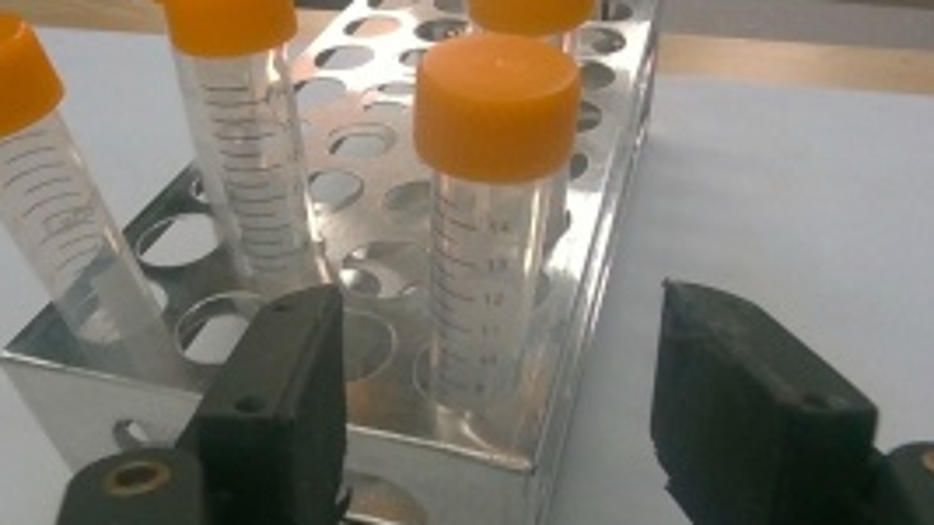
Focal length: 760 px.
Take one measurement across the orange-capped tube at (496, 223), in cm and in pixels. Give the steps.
Real span ≈ 5.7 cm
Endpoints: (496, 36), (496, 404)
Span in the image = 404 - 36 = 368 px
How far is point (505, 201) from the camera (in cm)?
10.7
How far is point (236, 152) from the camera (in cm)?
13.7
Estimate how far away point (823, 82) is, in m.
0.405
